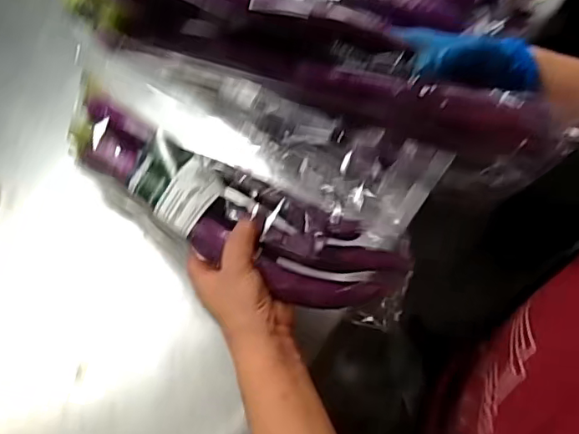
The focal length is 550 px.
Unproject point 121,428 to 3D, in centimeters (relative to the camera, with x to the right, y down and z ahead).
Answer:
(-15.8, 19.9, 51.6)

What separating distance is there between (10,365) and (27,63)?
1.234ft

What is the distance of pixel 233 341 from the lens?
406 mm

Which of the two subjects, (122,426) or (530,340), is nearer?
(530,340)

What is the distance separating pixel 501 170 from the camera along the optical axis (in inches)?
16.74

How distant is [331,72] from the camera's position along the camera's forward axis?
365 millimetres

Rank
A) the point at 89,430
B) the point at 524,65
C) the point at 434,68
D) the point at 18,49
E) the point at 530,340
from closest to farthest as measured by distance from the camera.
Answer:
the point at 530,340, the point at 434,68, the point at 524,65, the point at 89,430, the point at 18,49

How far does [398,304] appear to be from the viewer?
0.470m

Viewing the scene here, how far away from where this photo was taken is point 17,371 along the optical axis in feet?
1.787

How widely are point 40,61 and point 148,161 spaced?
331 mm

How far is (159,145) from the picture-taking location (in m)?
0.468

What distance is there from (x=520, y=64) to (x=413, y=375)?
37.76 inches

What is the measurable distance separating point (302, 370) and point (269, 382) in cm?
3.3

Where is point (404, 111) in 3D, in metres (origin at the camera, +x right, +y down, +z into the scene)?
(0.079, -0.072, 0.374)

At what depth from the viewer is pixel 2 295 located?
586 millimetres

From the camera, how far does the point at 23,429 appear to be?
51.6 cm

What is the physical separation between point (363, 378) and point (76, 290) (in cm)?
76.6

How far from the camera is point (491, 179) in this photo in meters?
0.437

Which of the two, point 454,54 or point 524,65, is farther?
point 524,65

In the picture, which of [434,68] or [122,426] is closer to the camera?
[434,68]

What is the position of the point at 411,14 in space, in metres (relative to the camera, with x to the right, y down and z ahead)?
(0.127, -0.211, 0.572)

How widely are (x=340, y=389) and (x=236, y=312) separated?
829mm

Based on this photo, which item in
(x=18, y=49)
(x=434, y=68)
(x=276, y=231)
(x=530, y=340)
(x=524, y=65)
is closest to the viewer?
(x=530, y=340)
